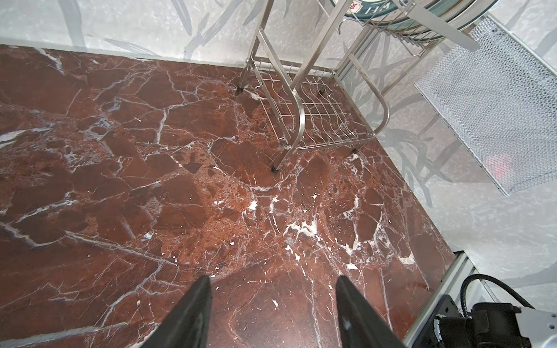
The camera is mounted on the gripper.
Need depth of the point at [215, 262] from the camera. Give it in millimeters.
316 mm
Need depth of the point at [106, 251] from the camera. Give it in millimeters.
263 mm
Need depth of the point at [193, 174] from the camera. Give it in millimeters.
365 mm
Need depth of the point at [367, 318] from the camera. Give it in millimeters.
70 mm
